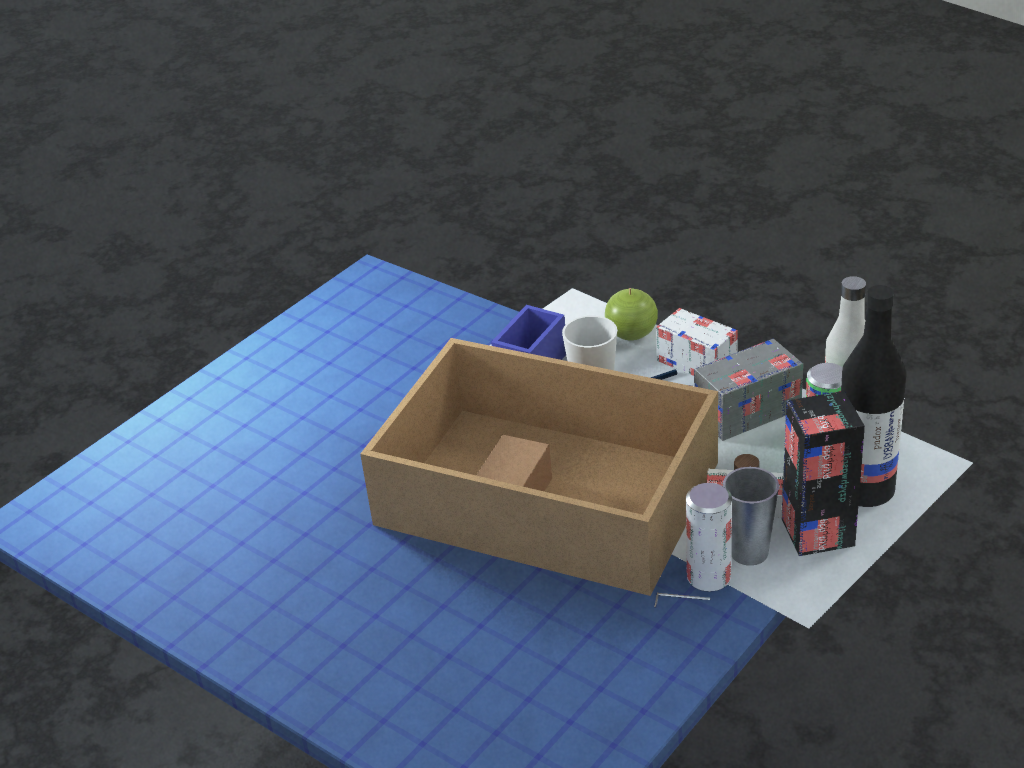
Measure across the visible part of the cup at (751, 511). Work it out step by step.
Real size ≈ 12.0 cm
Endpoints: (751, 467), (751, 565)
Size in the image = 565 - 467 = 98 px
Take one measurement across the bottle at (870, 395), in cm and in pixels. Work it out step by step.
Real size ≈ 6.7 cm
Endpoints: (847, 394), (903, 398)
Size in the image = √((903 - 847)² + (398 - 394)²) = 56 px
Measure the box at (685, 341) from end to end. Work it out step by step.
Real size ≈ 10.7 cm
Endpoints: (656, 330), (725, 356)
Size in the image = √((725 - 656)² + (356 - 330)²) = 74 px
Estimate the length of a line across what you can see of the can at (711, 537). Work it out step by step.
Real size ≈ 5.2 cm
Endpoints: (686, 537), (731, 537)
Size in the image = 731 - 686 = 45 px
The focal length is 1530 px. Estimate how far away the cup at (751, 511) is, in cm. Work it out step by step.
Distance = focal length × real size / size in the image = 1530 × 12.0 / 98 = 187.3 cm
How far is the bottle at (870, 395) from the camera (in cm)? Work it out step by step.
Distance = focal length × real size / size in the image = 1530 × 6.7 / 56 = 183.1 cm
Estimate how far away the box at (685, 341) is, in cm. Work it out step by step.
Distance = focal length × real size / size in the image = 1530 × 10.7 / 74 = 221.2 cm
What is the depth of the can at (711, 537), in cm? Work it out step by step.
Distance = focal length × real size / size in the image = 1530 × 5.2 / 45 = 176.8 cm
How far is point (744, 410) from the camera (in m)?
2.048
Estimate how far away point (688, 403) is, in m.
1.973
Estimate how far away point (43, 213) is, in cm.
400.7
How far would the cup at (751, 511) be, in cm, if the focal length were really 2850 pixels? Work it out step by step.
Distance = focal length × real size / size in the image = 2850 × 12.0 / 98 = 349.0 cm
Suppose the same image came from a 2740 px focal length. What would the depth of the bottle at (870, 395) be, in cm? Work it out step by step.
Distance = focal length × real size / size in the image = 2740 × 6.7 / 56 = 327.8 cm
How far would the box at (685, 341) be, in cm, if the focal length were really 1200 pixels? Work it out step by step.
Distance = focal length × real size / size in the image = 1200 × 10.7 / 74 = 173.5 cm
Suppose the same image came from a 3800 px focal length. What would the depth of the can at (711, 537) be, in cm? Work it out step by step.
Distance = focal length × real size / size in the image = 3800 × 5.2 / 45 = 439.1 cm
